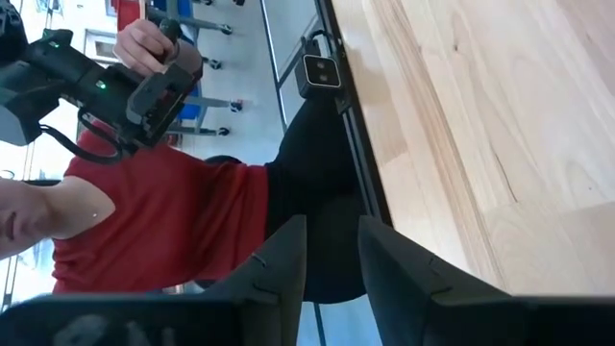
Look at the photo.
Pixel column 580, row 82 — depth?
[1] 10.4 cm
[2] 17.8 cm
2
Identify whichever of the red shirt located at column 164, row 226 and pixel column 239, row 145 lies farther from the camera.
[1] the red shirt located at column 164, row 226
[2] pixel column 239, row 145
2
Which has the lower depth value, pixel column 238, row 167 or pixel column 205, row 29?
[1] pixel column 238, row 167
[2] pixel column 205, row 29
1
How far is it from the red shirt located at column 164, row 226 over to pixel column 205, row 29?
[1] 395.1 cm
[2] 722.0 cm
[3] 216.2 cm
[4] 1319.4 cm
1
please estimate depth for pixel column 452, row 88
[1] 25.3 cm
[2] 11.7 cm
1
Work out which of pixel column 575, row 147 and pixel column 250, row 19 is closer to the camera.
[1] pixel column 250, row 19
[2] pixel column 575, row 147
2
